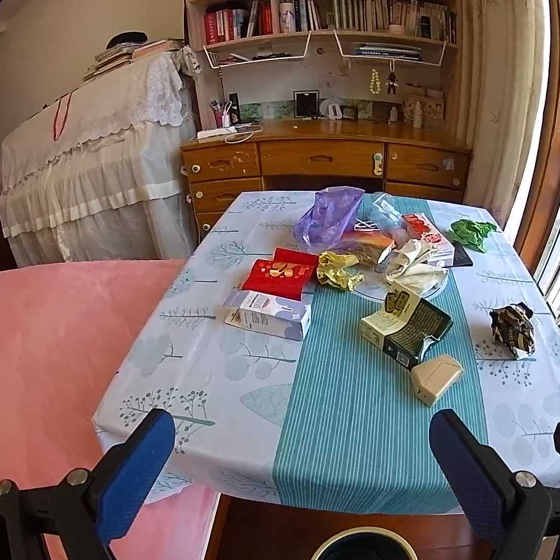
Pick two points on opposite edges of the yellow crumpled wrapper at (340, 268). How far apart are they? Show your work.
Physical span ≈ 5.0 cm
Edges: (338, 288), (342, 254)
Apparent span = √((342 - 338)² + (288 - 254)²) = 34 px
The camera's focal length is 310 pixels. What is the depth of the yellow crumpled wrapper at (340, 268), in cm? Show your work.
Depth = focal length · physical span / apparent span = 310 · 5.0 / 34 = 45.6 cm
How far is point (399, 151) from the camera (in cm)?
99.8
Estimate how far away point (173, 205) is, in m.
1.291
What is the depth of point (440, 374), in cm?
32.0
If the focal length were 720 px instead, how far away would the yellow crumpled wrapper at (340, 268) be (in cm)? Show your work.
Depth = focal length · physical span / apparent span = 720 · 5.0 / 34 = 105.9 cm
